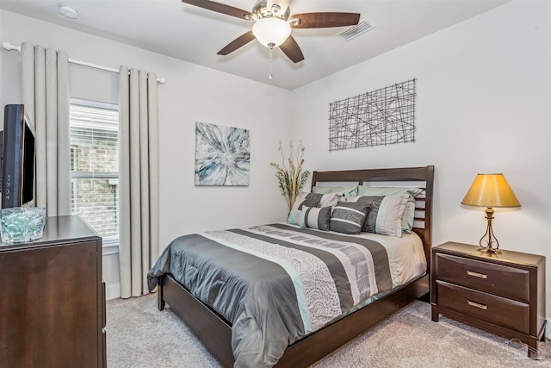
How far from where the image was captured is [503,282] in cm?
206

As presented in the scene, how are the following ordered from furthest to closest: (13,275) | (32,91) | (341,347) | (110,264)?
1. (110,264)
2. (32,91)
3. (341,347)
4. (13,275)

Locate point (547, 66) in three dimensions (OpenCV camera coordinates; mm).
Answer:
(2221, -957, 2215)

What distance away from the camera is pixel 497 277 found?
2094 mm

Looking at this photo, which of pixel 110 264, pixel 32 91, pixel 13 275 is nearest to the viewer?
pixel 13 275

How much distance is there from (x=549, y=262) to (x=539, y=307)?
43 cm

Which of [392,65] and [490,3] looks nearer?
[490,3]

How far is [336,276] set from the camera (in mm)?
1899

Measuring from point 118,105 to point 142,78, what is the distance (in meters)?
0.40

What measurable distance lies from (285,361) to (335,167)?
2786 mm

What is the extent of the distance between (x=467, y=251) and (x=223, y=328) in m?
2.12

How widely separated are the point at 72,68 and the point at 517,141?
14.0 feet

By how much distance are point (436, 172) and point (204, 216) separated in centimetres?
285

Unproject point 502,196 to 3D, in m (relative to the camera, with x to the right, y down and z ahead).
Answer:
(1.80, 0.10, 2.15)

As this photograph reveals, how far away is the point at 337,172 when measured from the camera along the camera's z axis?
3.79 meters

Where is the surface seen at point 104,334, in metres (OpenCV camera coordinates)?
(-0.79, 0.70, 1.25)

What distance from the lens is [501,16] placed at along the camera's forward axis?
244 cm

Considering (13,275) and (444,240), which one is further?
(444,240)

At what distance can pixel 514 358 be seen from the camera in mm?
1920

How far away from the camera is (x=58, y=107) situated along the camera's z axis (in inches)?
104

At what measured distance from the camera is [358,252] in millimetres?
2158

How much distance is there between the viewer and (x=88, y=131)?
2953mm

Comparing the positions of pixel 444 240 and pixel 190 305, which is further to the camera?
pixel 444 240
